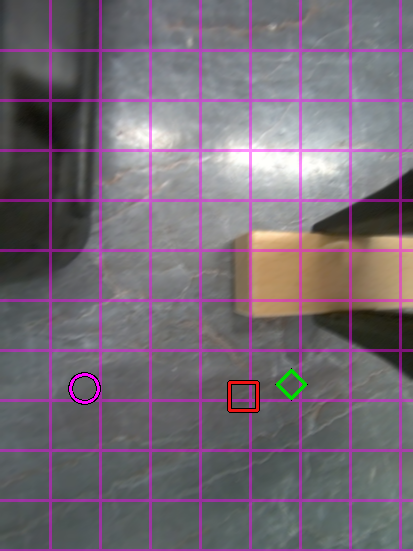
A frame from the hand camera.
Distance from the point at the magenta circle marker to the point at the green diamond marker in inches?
3.1
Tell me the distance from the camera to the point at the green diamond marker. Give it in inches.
4.0
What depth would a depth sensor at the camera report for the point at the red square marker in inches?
3.8
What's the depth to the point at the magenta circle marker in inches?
3.2
